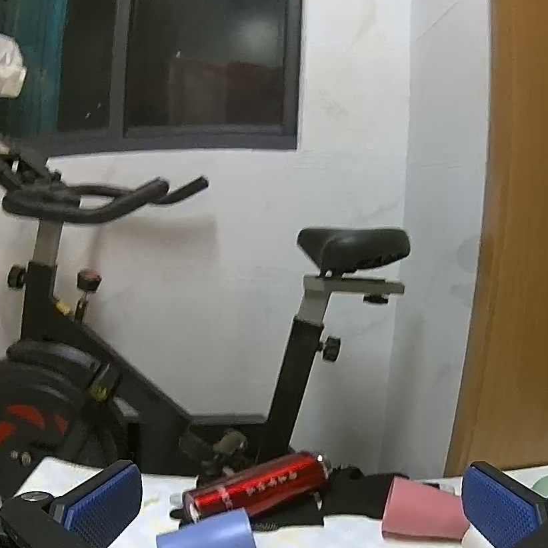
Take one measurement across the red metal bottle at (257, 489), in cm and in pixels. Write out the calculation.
Actual size ≈ 5.7 cm
Endpoints: (249, 468), (265, 510)
Apparent size = √((265 − 249)² + (510 − 468)²) = 45 px
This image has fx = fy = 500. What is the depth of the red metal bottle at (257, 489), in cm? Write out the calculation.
Distance = focal length × actual size ÷ apparent size = 500 × 5.7 ÷ 45 = 63.3 cm
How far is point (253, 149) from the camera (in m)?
1.135
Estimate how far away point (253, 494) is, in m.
0.582
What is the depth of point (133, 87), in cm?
115.7
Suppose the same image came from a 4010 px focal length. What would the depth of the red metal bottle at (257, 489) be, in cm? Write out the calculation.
Distance = focal length × actual size ÷ apparent size = 4010 × 5.7 ÷ 45 = 507.9 cm
